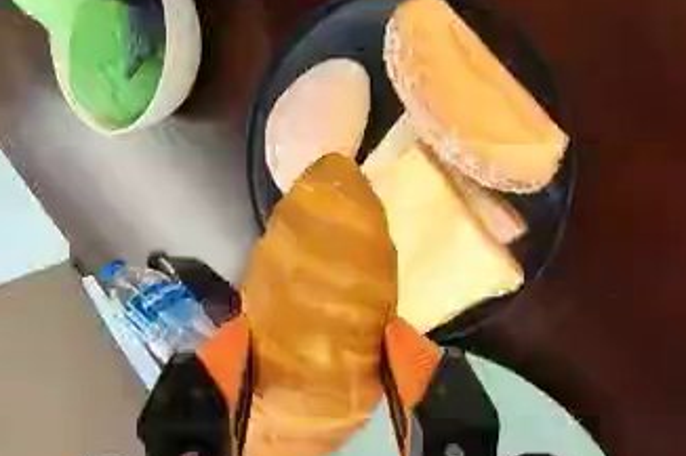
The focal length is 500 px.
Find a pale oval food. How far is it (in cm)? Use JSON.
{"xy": [318, 120], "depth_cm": 35.3}
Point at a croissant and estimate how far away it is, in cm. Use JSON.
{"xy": [318, 288], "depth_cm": 16.8}
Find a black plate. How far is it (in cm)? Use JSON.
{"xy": [346, 28], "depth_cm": 37.3}
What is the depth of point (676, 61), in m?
0.279
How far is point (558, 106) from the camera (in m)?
0.315
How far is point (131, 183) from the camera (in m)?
0.562
